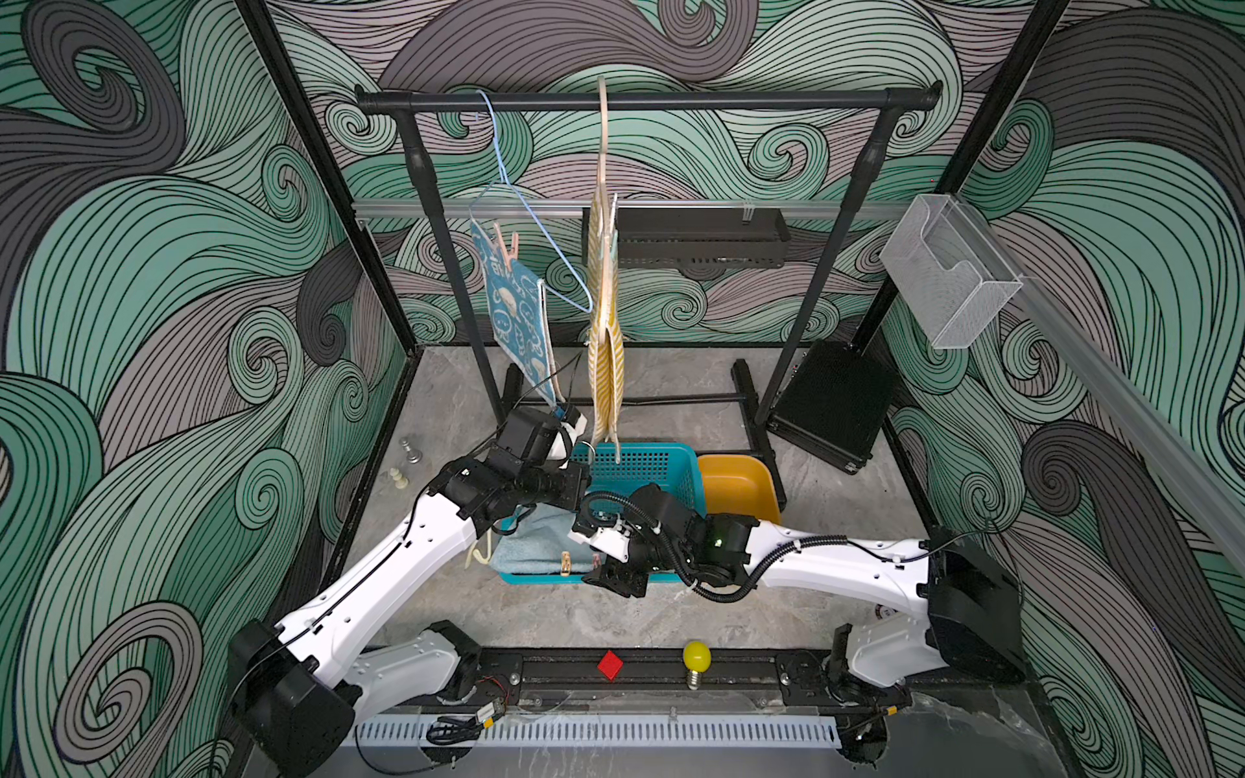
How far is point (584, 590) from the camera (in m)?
0.844
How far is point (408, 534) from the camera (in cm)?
47.5
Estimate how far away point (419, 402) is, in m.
1.127
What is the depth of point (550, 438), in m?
0.594
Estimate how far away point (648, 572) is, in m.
0.652
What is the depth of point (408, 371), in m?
1.255
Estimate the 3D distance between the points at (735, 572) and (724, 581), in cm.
1.7
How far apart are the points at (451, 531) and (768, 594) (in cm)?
60.8
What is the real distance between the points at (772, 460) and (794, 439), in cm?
7.9
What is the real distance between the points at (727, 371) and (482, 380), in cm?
60.7
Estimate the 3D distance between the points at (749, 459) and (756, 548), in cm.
40.9
